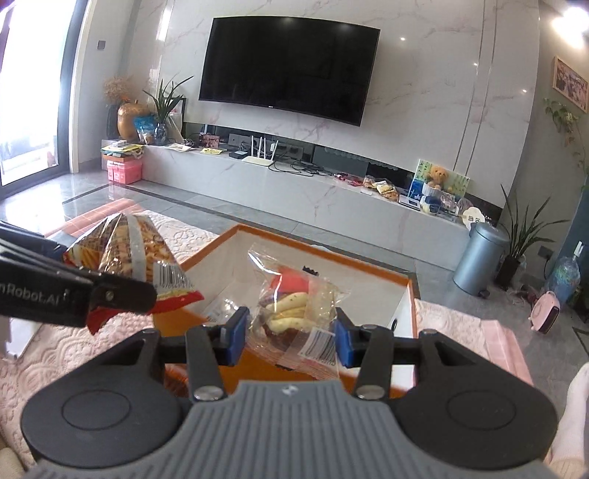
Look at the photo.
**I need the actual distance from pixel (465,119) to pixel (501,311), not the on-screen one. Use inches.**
approximately 49.2 inches

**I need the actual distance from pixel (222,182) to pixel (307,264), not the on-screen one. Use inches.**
approximately 62.3 inches

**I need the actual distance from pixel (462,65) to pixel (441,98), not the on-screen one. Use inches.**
approximately 12.1 inches

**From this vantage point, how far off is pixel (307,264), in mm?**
approximately 430 millimetres

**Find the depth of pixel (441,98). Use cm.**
approximately 139.9 centimetres

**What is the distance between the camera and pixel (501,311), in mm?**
approximately 1283 millimetres

